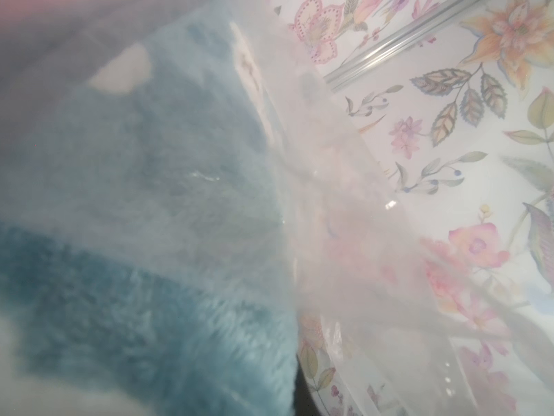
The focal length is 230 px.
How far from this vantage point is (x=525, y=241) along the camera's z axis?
0.466 meters

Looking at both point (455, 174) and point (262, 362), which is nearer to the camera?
point (262, 362)

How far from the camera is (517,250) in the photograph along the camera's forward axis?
468 mm

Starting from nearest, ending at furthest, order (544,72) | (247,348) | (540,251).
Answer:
(247,348) < (540,251) < (544,72)

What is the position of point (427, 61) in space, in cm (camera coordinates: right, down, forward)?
(36.7, -33.5, 56.9)

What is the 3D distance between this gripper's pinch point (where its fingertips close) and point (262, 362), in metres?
0.025

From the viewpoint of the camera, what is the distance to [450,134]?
1.748 ft

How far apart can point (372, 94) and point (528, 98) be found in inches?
12.17

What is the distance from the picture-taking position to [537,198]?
1.541 ft

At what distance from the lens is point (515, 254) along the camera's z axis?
1.537 ft

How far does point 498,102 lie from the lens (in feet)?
1.680

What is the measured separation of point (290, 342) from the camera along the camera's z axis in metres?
0.080

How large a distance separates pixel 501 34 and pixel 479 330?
605 millimetres

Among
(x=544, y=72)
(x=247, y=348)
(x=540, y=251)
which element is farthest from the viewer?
(x=544, y=72)

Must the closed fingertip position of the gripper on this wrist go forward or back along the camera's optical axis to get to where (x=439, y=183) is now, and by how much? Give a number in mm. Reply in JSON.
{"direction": "forward", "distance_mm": 429}

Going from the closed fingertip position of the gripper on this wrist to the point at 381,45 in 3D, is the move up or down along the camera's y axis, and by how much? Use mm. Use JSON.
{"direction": "up", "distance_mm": 429}

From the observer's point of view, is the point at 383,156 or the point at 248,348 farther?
the point at 383,156

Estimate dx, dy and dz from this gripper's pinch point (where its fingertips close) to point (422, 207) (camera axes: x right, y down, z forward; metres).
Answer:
(0.327, -0.049, 0.433)

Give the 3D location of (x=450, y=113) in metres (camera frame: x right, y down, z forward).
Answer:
(0.398, -0.204, 0.538)

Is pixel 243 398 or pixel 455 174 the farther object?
pixel 455 174

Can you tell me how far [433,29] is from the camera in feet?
1.863

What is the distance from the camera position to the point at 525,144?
0.487 metres

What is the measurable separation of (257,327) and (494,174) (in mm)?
643

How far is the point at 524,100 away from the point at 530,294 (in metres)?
0.371

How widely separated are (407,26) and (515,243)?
51.3cm

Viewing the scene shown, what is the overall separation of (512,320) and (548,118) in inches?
15.28

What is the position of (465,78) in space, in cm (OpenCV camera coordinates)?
(43.3, -28.1, 53.9)
